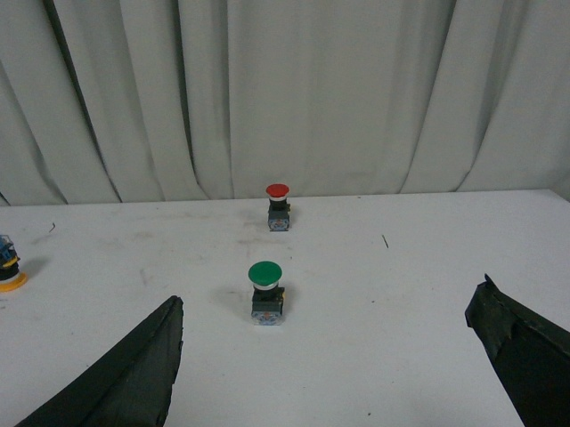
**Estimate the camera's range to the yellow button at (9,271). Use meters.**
0.489 m from the camera.

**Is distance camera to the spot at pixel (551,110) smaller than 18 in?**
no

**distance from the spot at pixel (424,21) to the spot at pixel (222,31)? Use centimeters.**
About 31.0 cm.

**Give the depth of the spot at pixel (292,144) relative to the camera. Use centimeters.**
About 62.9 cm.

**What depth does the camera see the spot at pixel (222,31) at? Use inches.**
I'd estimate 20.8 in.

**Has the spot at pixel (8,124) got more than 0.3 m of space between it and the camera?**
yes

